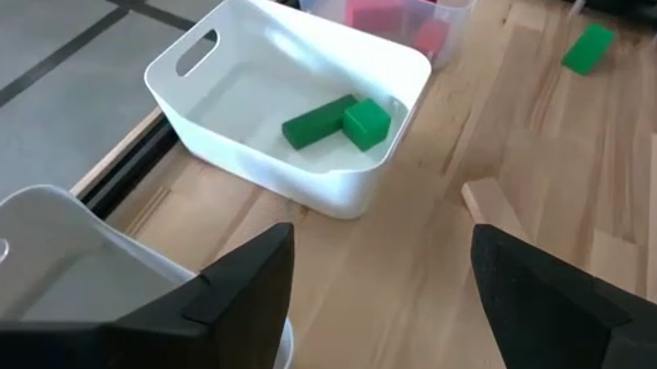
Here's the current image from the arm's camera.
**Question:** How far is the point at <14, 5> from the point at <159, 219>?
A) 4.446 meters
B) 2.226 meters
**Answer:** B

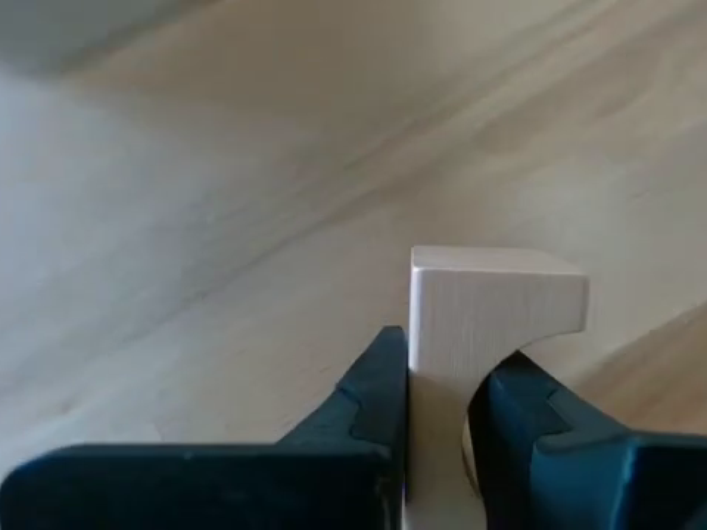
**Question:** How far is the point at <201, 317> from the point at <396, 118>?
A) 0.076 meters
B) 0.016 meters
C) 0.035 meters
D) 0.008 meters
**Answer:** A

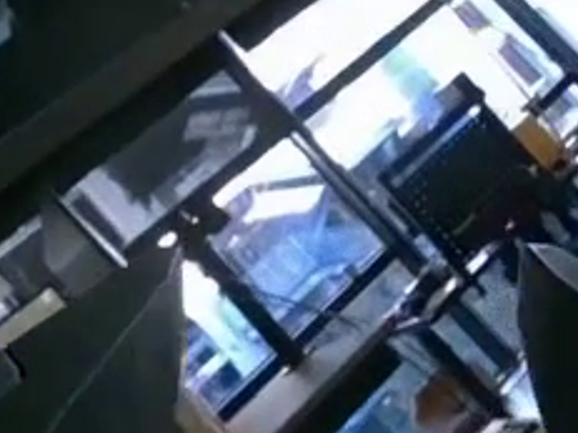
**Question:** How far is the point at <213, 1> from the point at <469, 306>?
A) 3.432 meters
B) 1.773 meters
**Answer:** B

